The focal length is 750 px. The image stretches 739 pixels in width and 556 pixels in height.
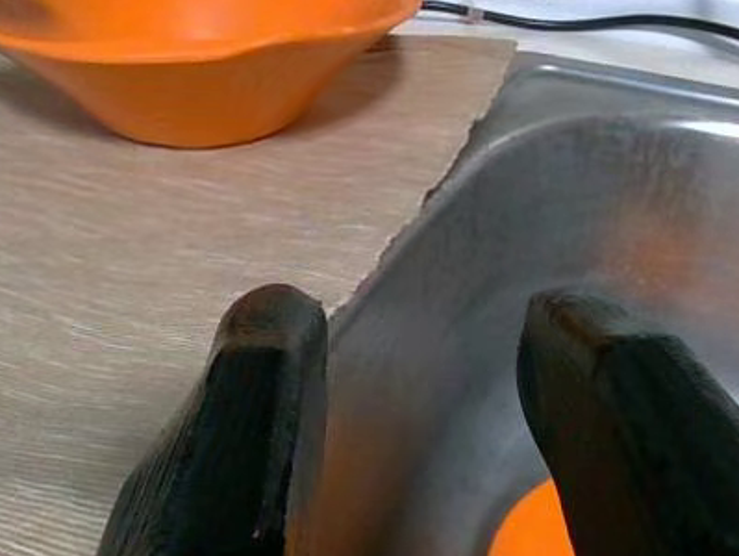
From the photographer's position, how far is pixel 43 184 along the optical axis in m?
0.244

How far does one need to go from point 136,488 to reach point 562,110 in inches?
11.92

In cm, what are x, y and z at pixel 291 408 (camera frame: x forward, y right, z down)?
(7.2, -0.8, 1.2)

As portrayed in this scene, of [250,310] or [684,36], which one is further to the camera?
[684,36]

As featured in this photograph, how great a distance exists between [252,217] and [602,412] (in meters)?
0.166

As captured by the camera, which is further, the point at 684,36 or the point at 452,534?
the point at 684,36

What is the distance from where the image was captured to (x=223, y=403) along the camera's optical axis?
0.237ft

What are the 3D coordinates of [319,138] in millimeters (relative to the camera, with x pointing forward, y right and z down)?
(282, -19, -53)

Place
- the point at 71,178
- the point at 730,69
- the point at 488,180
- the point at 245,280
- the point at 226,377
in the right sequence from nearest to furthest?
the point at 226,377 < the point at 245,280 < the point at 71,178 < the point at 488,180 < the point at 730,69

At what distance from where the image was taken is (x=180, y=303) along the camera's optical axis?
0.615 ft

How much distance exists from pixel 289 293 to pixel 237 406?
0.031m

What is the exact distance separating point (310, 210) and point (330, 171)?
0.096 feet

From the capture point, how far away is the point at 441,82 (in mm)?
331

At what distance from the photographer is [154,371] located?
0.537 ft

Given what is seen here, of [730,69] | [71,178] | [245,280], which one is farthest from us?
[730,69]

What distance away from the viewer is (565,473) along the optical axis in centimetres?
9.0

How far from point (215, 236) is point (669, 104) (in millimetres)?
234

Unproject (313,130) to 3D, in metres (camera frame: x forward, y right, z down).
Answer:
(0.289, -0.022, -0.058)

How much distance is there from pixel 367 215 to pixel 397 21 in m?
0.076

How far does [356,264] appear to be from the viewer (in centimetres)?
20.7

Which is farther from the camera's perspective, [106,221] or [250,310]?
[106,221]

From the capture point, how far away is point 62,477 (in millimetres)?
138

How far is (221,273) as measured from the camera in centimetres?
20.0
